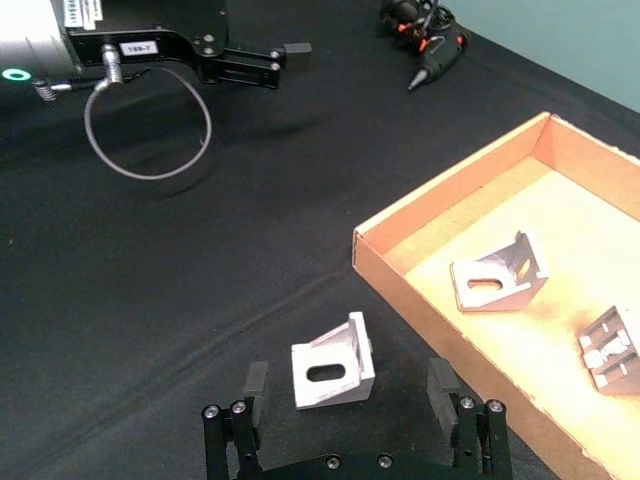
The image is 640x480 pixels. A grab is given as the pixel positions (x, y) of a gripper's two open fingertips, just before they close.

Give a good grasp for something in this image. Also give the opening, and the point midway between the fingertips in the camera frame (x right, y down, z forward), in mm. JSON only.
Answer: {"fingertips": [[486, 234], [507, 328]], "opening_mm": 69, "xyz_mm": [110, 23, 245]}

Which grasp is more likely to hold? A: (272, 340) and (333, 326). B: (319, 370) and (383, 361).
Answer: B

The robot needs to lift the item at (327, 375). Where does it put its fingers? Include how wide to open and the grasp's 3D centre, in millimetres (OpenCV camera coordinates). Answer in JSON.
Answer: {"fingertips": [[290, 385], [390, 350]], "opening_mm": 59, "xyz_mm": [12, 70, 216]}

